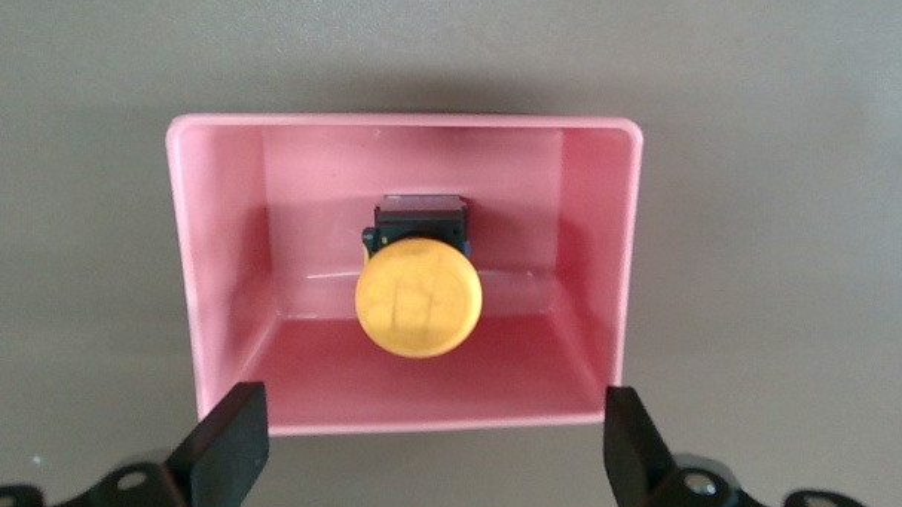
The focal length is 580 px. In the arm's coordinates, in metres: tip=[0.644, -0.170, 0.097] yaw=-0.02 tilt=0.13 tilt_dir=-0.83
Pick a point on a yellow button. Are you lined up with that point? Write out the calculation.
Yellow button: pixel (418, 286)
Going straight down, the gripper lands at: (432, 277)
Offset right in the image ≈ -0.006 m
Offset up in the image ≈ 0.028 m
Image right, in the arm's axes = (cos(yaw), sin(yaw)) = (cos(-0.02), sin(-0.02)) = (1.000, -0.020)
Image up, in the arm's axes = (-sin(yaw), cos(yaw)) = (0.020, 1.000)
Move = offset right · image right + offset up · image up = -0.006 · (1.000, -0.020) + 0.028 · (0.020, 1.000) = (-0.005, 0.028) m
Goal = tip + move = (0.644, -0.170) + (-0.005, 0.028) = (0.639, -0.142) m
Distance to move = √((-0.005)² + 0.028²) = 0.028 m
Lined up (within 0.02 m)? 0.028 ≥ 0.02, so no
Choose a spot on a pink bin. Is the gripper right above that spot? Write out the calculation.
Pink bin: pixel (278, 192)
Going straight down, the gripper lands at: (432, 277)
Offset right in the image ≈ -0.065 m
Offset up in the image ≈ 0.042 m
Image right, in the arm's axes = (cos(yaw), sin(yaw)) = (cos(-0.02), sin(-0.02)) = (1.000, -0.020)
Image up, in the arm's axes = (-sin(yaw), cos(yaw)) = (0.020, 1.000)
Move = offset right · image right + offset up · image up = -0.065 · (1.000, -0.020) + 0.042 · (0.020, 1.000) = (-0.064, 0.043) m
Goal = tip + move = (0.644, -0.170) + (-0.064, 0.043) = (0.580, -0.127) m
Distance to move = √((-0.064)² + 0.043²) = 0.077 m
Lined up (within 0.02 m)? 0.077 ≥ 0.02, so no
